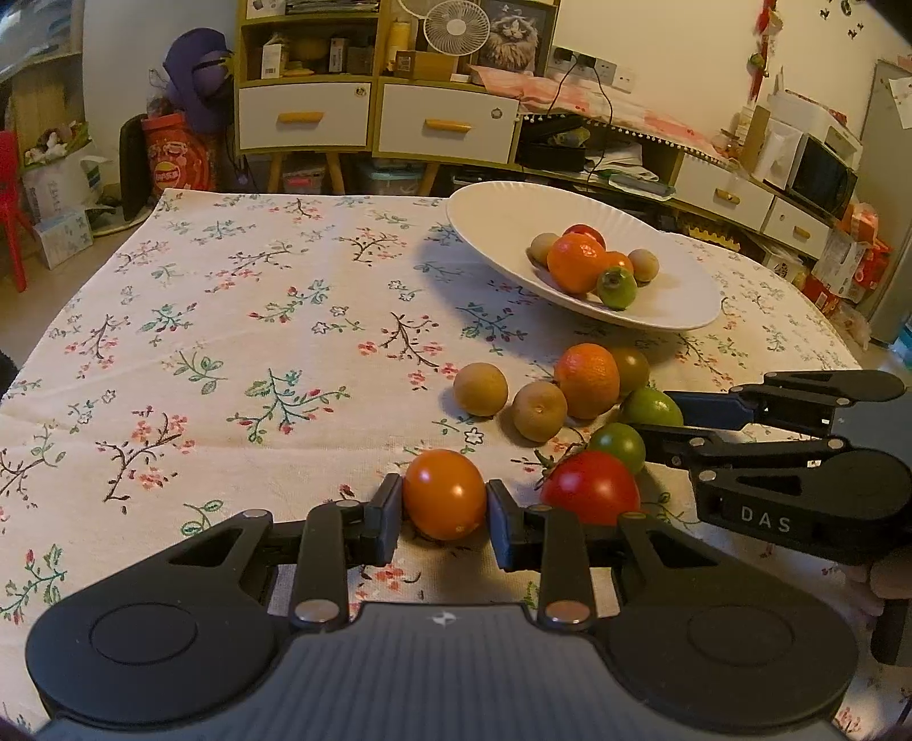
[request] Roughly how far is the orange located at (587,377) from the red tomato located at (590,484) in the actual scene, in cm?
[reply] The distance is about 6.4cm.
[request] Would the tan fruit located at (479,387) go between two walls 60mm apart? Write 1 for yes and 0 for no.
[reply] 1
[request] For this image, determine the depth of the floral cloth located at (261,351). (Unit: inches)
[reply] Roughly 8.2in from the viewpoint.
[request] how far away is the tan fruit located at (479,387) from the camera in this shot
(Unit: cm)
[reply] 18.8cm from the camera.
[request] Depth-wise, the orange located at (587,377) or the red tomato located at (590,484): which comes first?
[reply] That would be the red tomato.
